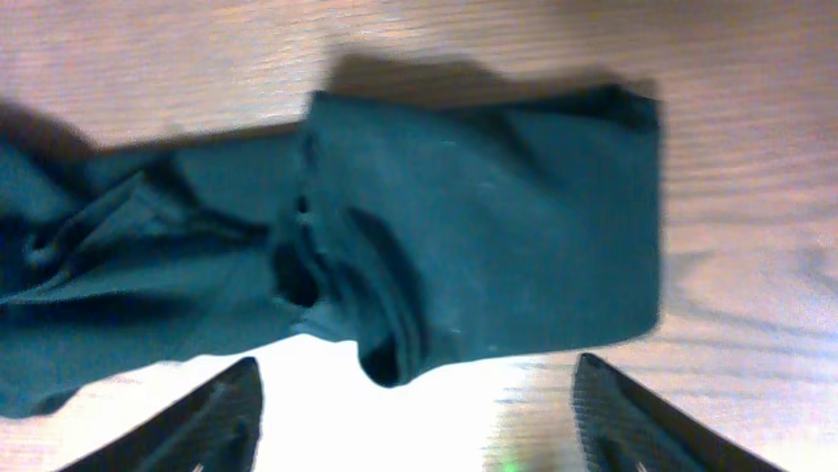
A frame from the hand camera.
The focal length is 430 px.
(1) how far left-right is the black fabric at (435,235) relative to the hand
Use centimeters.
Solution: right by 0.9
(2) Along the viewing direction, how far away is the black fabric at (435,235) in centimeters? Leave out the unit.
Solution: 19.4
